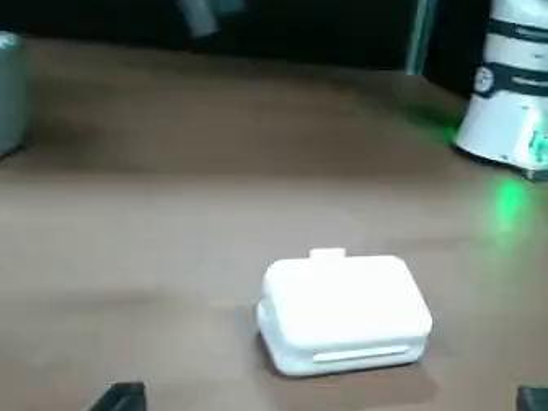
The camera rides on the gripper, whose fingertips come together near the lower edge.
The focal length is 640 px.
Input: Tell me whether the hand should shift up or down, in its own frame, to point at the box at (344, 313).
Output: down
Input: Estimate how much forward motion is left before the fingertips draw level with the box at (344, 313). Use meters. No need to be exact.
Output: 0.25
